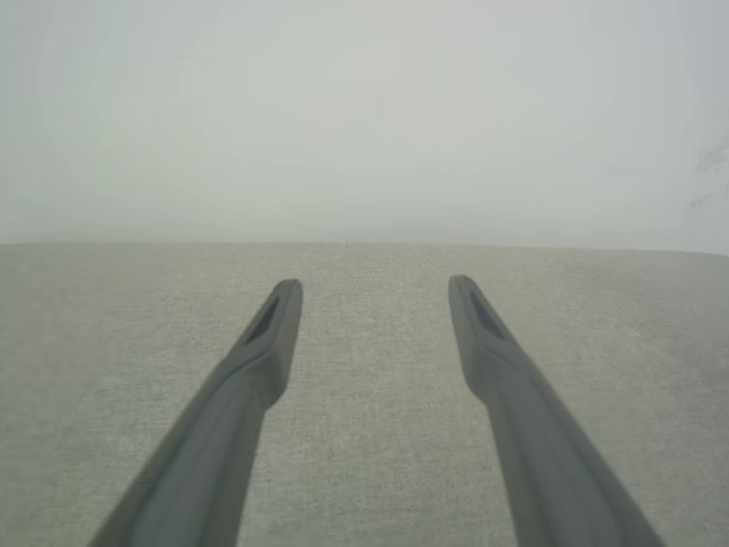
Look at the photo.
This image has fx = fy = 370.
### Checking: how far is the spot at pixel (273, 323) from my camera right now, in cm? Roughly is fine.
9 cm.

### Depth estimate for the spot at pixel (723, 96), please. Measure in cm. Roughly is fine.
54 cm.

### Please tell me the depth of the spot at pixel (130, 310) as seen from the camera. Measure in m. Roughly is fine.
0.30 m.

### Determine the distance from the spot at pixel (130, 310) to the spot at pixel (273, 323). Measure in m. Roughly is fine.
0.27 m.

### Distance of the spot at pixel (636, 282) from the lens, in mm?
387 mm.

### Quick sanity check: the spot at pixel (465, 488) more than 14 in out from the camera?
No.

